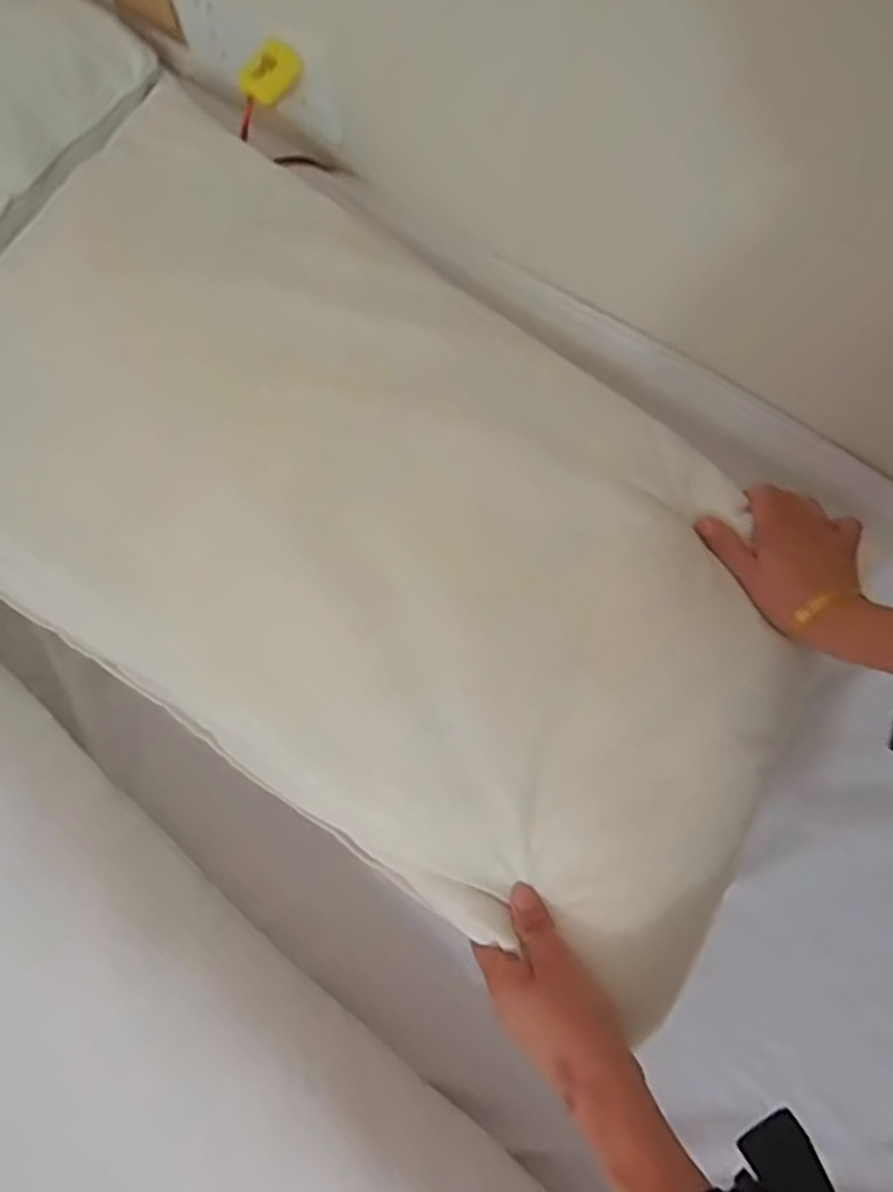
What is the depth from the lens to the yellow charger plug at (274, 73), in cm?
57.0
